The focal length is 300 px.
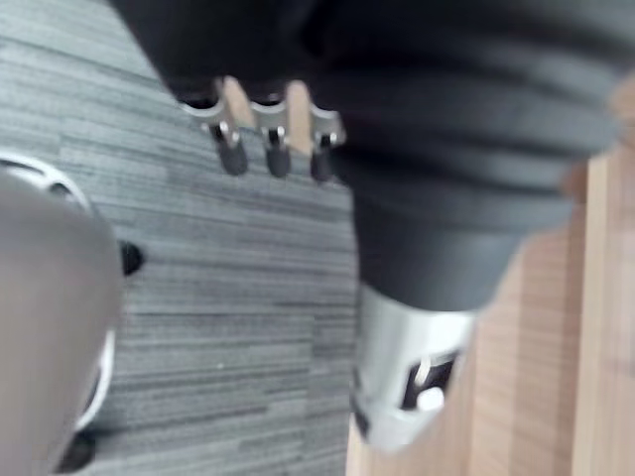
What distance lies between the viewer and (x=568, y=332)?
2.081 ft

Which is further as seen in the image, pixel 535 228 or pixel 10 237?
pixel 10 237

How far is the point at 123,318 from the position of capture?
1.645ft

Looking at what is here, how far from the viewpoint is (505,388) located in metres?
0.720

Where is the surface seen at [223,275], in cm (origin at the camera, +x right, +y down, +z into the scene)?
(-19.7, 5.8, 57.6)

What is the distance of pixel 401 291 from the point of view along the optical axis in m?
0.081

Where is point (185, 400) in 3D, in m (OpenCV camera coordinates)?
(-0.256, 0.282, 0.543)

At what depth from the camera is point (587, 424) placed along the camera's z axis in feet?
1.089

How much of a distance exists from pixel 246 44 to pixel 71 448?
25.05 inches

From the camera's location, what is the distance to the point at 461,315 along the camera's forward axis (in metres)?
0.081

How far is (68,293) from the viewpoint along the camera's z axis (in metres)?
0.137

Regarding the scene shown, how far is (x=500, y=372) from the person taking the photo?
2.407 ft

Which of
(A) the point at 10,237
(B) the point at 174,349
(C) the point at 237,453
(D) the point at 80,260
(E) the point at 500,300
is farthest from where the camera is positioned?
(E) the point at 500,300

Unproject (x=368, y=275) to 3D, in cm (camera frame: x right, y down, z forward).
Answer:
(1.2, 0.9, 8.6)

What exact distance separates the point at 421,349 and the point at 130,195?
0.563m

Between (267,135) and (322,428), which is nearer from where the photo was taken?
(267,135)

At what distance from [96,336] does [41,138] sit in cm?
47.0

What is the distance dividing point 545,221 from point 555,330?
76.6 cm

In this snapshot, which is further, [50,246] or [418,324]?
[50,246]

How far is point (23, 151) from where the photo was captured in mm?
443

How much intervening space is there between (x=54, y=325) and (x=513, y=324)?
83.7 cm

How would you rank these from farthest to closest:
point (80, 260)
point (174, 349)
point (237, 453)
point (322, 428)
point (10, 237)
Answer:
point (322, 428), point (237, 453), point (174, 349), point (80, 260), point (10, 237)
